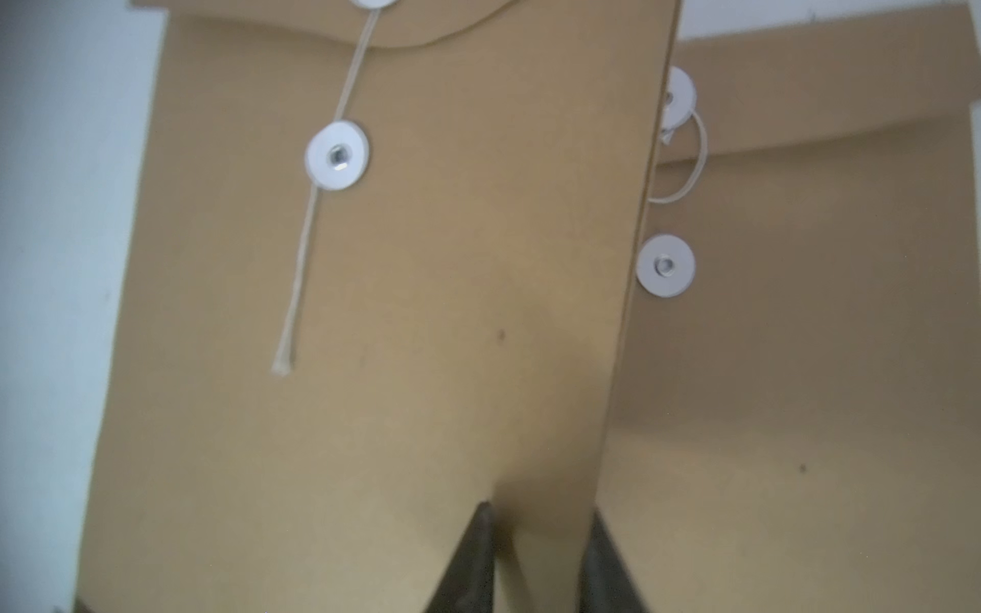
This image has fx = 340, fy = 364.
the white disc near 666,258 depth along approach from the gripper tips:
90mm
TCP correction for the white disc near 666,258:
65mm right, 41mm up
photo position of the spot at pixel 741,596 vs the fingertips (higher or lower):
lower
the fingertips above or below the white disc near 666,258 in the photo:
below
